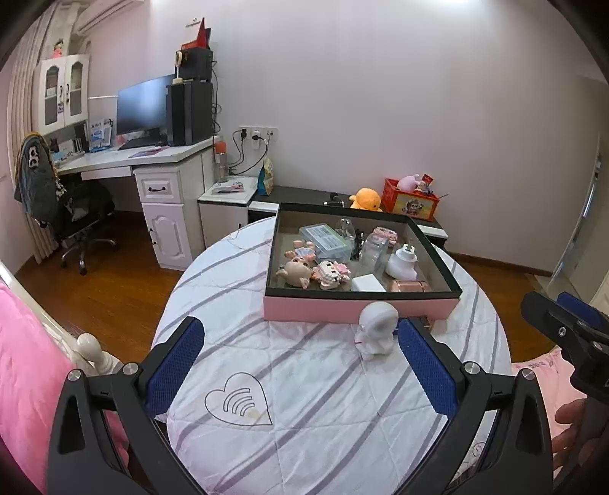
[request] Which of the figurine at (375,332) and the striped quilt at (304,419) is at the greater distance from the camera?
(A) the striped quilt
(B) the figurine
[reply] (B) the figurine
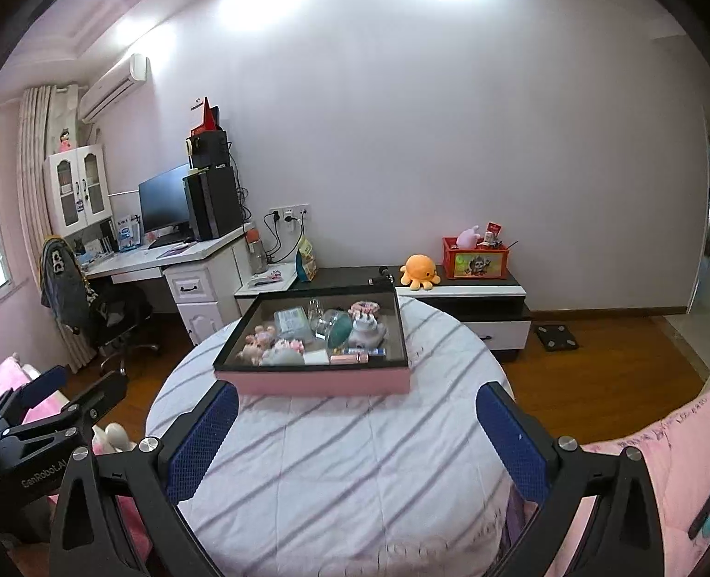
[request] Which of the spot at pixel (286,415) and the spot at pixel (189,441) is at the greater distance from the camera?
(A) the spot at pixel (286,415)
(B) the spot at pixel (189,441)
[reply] (A) the spot at pixel (286,415)
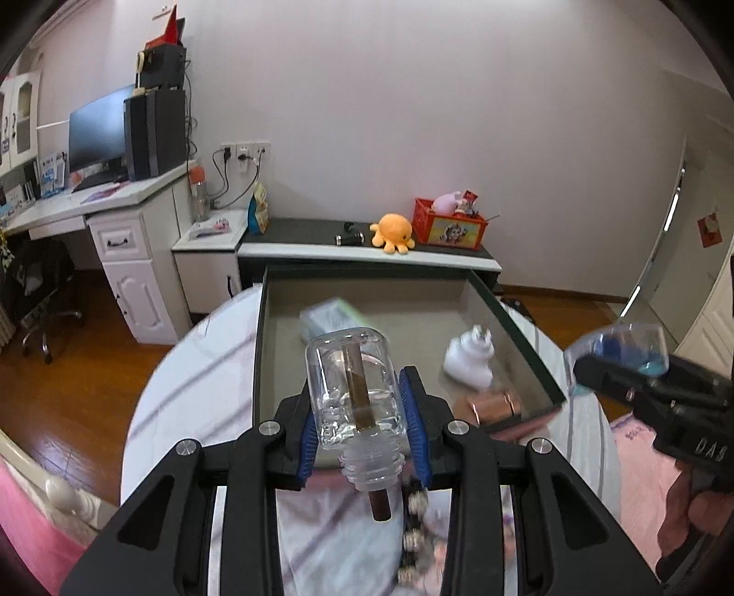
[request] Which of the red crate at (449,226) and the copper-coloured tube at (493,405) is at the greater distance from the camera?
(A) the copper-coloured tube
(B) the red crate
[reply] (B) the red crate
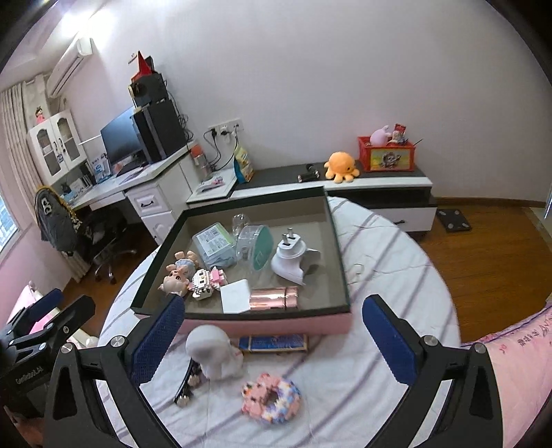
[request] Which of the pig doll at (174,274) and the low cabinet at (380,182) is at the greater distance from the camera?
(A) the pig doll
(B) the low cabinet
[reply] (B) the low cabinet
